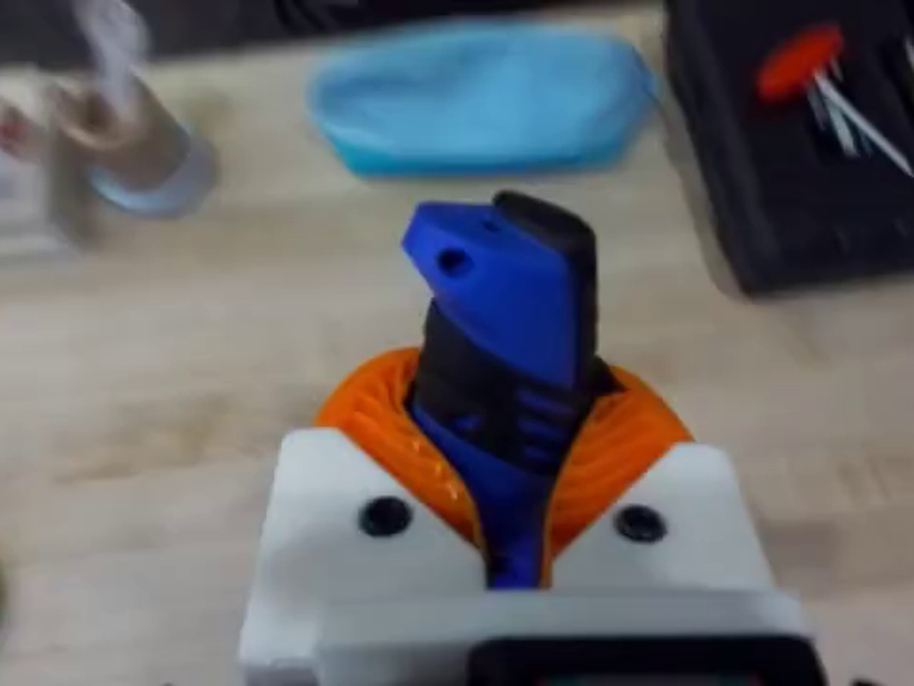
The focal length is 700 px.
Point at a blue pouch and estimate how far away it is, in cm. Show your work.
Position in the image: (476, 96)
Edges: (309, 105), (653, 89)
Apparent span = √((653 − 309)² + (105 − 89)²) = 344 px
True span ≈ 23.8 cm
Distance from the camera = focal length × true span / apparent span = 700 × 23.8 / 344 = 48.4 cm
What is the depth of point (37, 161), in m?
0.452
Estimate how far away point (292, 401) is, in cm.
45.8
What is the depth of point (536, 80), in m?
0.457
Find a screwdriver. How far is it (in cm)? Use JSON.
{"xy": [802, 58], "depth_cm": 46.6}
